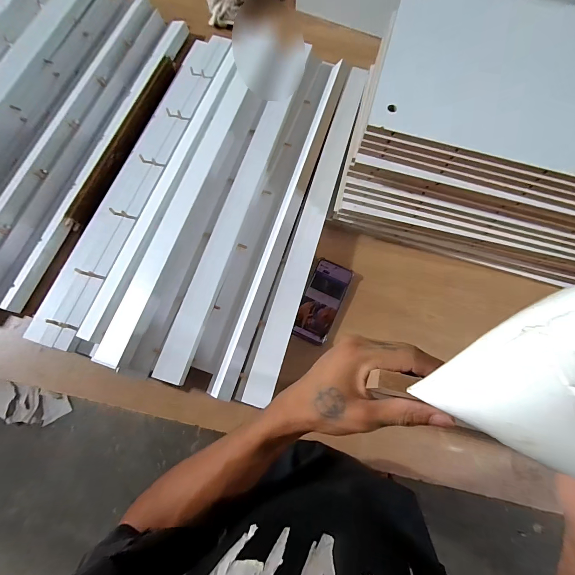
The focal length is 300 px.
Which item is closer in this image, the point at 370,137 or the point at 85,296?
the point at 370,137

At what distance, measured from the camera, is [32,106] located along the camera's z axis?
2.031ft

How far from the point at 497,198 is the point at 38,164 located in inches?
33.77

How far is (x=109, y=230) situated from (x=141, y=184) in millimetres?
112

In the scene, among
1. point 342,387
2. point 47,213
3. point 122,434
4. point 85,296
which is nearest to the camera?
point 342,387

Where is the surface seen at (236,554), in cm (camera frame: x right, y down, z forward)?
(-3.5, 18.5, 20.6)

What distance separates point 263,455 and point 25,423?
158.5 centimetres

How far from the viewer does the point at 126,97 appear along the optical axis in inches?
27.02

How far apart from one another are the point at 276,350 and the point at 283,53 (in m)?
0.659

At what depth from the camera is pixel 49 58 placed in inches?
24.62

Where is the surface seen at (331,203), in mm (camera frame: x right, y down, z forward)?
(90, -174, 618)

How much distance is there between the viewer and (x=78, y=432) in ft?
4.290

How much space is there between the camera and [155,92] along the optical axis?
2.347ft

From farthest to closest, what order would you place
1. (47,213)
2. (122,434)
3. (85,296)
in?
(122,434) → (47,213) → (85,296)

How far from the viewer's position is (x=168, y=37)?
0.733 m

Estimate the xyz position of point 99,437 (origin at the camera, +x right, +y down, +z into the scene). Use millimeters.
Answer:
(-824, 660, 1310)

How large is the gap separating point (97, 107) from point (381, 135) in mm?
619

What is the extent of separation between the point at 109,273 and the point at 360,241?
500 millimetres

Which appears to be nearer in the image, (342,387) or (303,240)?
(342,387)

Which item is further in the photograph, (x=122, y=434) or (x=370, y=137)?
(x=122, y=434)

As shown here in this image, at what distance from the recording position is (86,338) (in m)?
0.498

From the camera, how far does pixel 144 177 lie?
0.610 metres

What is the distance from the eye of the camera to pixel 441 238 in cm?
56.8
